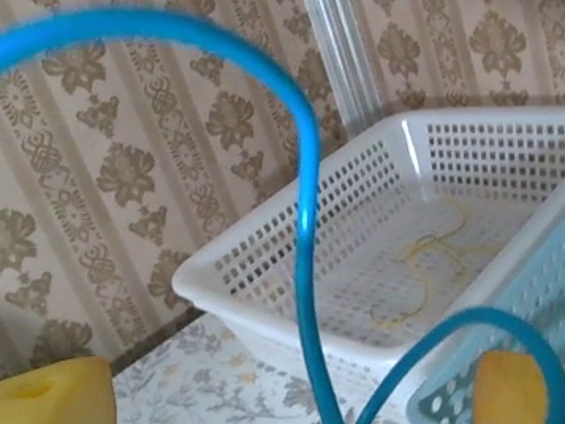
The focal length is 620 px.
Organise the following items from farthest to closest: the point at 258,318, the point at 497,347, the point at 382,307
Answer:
the point at 382,307
the point at 258,318
the point at 497,347

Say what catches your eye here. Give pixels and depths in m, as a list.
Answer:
- white perforated basket [409, 128]: 0.686 m

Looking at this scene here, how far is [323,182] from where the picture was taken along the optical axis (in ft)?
2.068

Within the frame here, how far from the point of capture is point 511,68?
0.635 m

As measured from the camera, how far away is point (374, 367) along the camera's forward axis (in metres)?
0.357

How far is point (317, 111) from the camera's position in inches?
31.66

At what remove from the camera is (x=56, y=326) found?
65.8cm

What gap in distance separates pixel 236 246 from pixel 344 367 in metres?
0.187

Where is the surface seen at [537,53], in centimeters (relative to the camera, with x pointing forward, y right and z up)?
(60.1, 25.5, 15.9)

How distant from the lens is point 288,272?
23.73 inches

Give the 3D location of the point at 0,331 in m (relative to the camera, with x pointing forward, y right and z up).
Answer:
(0.627, -0.280, -0.118)

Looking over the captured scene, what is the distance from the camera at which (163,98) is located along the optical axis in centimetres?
68.2

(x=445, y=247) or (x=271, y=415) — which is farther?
(x=445, y=247)

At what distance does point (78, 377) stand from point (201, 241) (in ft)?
2.163

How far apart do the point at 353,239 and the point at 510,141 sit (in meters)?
0.186

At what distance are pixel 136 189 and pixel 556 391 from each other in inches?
25.13

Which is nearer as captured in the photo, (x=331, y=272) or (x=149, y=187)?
(x=331, y=272)

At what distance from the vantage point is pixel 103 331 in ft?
2.260
